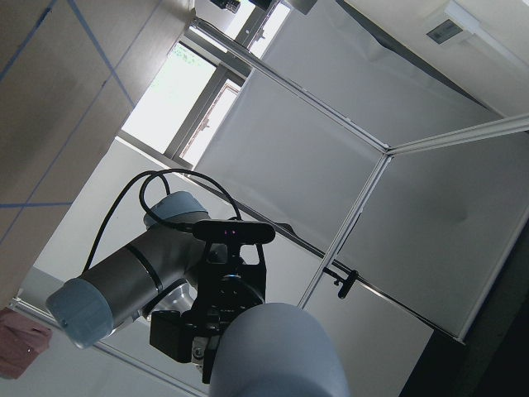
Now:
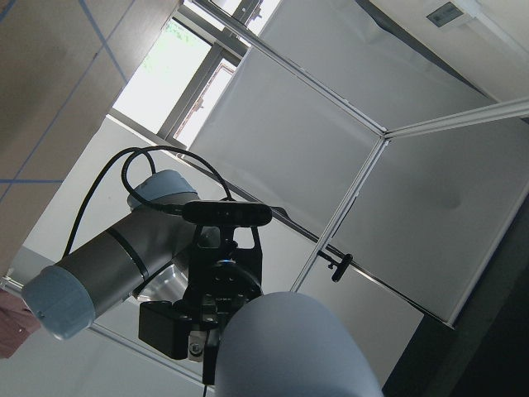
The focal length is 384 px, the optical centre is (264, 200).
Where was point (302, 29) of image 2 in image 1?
[304, 49]
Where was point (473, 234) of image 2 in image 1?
[481, 247]
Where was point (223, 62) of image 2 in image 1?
[228, 82]
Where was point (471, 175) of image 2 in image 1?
[477, 189]
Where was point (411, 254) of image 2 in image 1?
[418, 269]
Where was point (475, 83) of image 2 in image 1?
[477, 98]
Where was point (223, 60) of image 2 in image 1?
[228, 81]
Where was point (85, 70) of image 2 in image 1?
[94, 98]
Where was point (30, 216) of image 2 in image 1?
[41, 238]
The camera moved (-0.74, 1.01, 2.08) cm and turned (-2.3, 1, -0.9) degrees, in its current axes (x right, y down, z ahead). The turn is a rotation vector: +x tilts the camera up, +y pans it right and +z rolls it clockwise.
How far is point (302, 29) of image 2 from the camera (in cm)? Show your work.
Same point in image 1: (304, 49)
Lens distortion: small
With the camera's turn undone = (304, 49) rotated by (2.3, -1, 0.9) degrees = (300, 32)
Shift in y = 32 - 29 = 3 px, too small to triangulate
Depth by eye ≈ 271.9 cm
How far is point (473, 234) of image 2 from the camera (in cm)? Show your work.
Same point in image 1: (481, 247)
Lens distortion: small
With the camera's turn undone = (481, 247) rotated by (2.3, -1, 0.9) degrees = (471, 234)
Shift in x = 471 - 473 = -2 px, too small to triangulate
Depth by eye ≈ 299.3 cm
